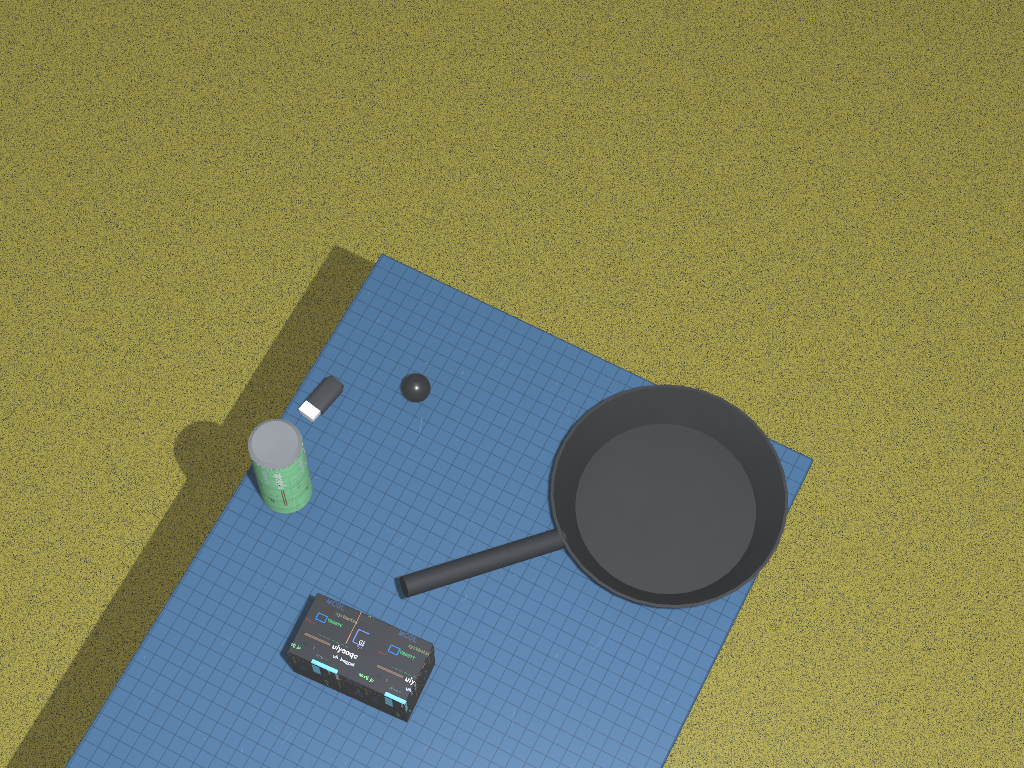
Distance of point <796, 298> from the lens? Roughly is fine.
Maybe 10 feet.
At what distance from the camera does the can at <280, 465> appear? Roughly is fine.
Approximately 6 feet.
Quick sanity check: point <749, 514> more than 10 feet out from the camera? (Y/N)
N
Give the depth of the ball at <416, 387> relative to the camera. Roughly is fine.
That's 7 feet.
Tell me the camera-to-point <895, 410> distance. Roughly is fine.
Maybe 10 feet.
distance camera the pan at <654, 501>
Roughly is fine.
7 feet.
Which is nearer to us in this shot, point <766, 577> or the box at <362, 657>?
I'd say the box at <362, 657>.
